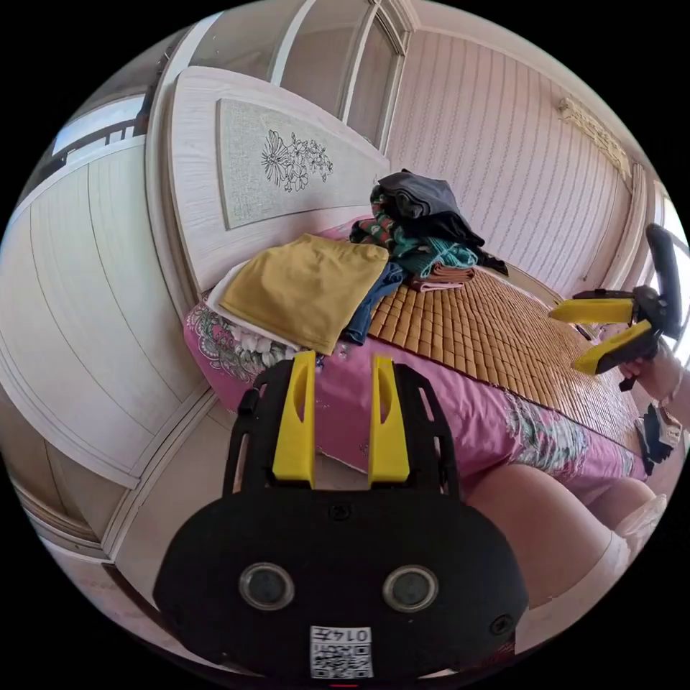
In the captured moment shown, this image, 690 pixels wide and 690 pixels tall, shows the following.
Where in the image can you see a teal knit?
[445, 253]

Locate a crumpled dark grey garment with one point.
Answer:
[417,198]

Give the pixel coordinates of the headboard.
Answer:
[208,187]

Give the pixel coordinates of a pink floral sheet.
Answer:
(445, 410)

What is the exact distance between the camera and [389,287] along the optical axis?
1.692 ft
